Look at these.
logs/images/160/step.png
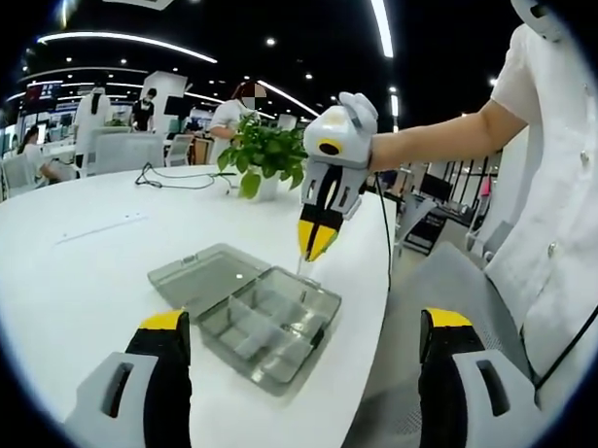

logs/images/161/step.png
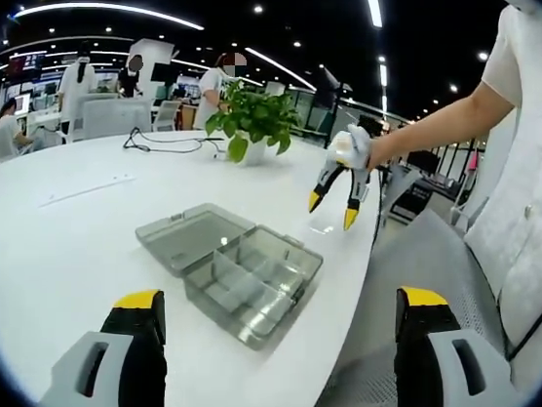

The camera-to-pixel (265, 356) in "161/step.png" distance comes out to 7 inches.
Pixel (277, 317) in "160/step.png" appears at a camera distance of 11 inches.
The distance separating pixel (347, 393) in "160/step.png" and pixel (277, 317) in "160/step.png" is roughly 6 inches.
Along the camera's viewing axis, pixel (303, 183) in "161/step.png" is 29 inches out.
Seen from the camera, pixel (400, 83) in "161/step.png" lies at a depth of 141 inches.
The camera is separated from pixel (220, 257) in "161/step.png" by 9 inches.
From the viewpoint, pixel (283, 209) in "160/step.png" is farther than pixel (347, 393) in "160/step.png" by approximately 22 inches.
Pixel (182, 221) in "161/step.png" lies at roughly 13 inches from the camera.
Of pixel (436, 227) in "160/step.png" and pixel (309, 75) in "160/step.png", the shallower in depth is pixel (436, 227) in "160/step.png".
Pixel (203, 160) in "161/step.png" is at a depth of 28 inches.
